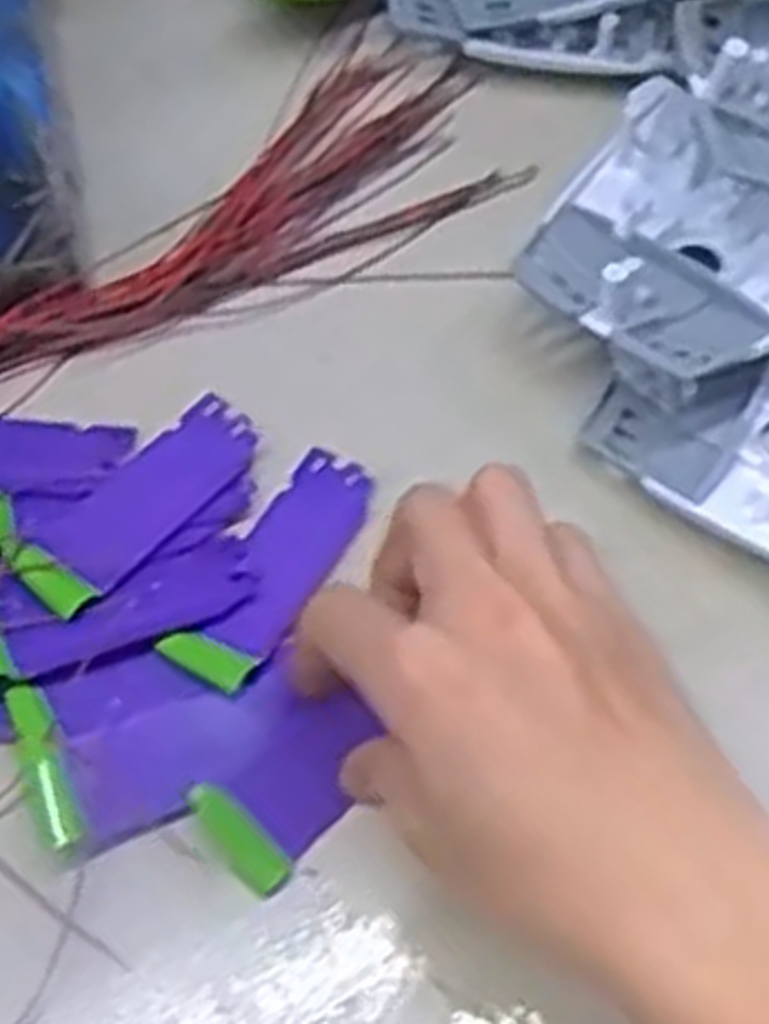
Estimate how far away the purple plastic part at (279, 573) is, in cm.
44.7
